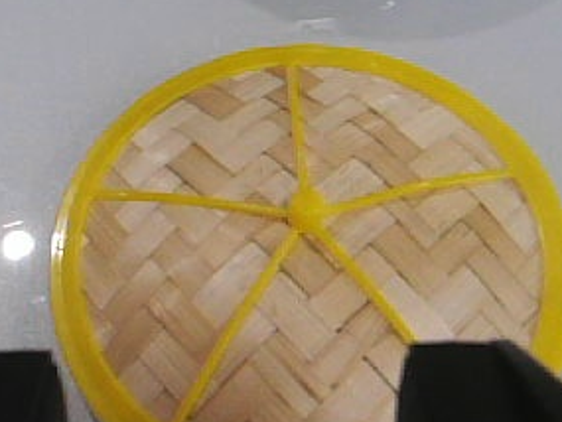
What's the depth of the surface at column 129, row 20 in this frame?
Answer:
0.506 m
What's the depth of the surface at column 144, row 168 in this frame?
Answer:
0.428 m
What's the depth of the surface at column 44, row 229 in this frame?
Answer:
0.441 m
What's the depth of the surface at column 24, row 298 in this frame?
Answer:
0.424 m
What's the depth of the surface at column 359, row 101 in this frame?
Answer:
0.445 m
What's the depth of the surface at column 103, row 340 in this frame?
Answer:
0.392 m
